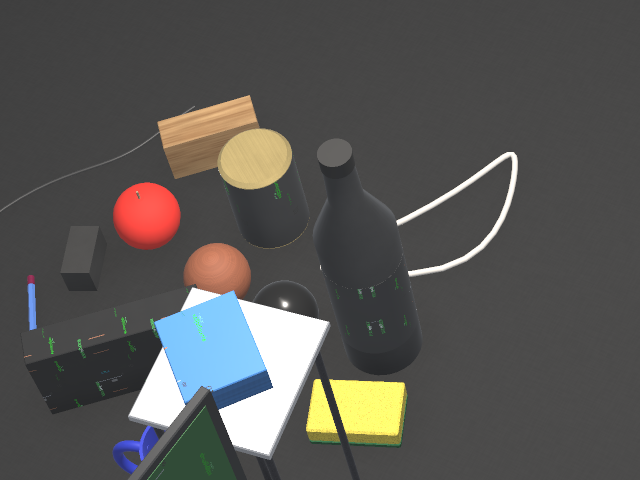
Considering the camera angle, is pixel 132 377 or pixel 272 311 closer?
pixel 272 311

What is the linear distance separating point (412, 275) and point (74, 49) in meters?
0.51

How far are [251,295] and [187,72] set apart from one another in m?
0.31

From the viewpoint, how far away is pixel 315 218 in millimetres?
1971

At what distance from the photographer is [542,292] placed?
1875mm

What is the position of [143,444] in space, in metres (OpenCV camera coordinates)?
(-0.159, 0.184, 1.745)

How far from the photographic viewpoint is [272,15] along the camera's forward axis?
214.0cm

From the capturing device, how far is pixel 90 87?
6.966 ft

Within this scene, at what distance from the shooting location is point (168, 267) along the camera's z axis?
1.97 meters

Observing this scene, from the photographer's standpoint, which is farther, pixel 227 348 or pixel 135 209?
pixel 135 209

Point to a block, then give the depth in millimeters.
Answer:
(83,258), 1949 millimeters

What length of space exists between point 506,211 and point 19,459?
1.757 ft

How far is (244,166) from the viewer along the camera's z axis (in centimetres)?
188.3

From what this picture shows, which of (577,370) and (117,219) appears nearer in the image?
(577,370)

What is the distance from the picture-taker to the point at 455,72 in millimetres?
2050

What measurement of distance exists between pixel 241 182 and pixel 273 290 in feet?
0.36

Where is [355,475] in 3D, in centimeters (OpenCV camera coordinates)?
(3.1, 20.9, 171.9)

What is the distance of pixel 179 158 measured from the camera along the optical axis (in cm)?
200.4
